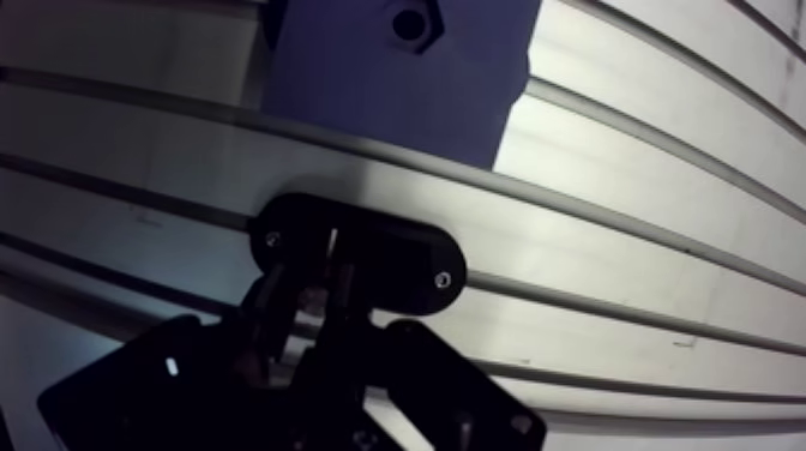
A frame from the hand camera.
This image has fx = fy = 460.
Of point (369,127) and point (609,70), point (369,127) is higher.
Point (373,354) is 99 millimeters above the work surface.
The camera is 209 millimeters above the work surface.
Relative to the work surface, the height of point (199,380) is 124 millimeters.
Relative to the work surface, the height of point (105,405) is 130 millimeters.
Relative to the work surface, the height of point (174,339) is 102 millimeters.
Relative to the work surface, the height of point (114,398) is 127 millimeters.
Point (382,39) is 70 millimeters above the work surface.
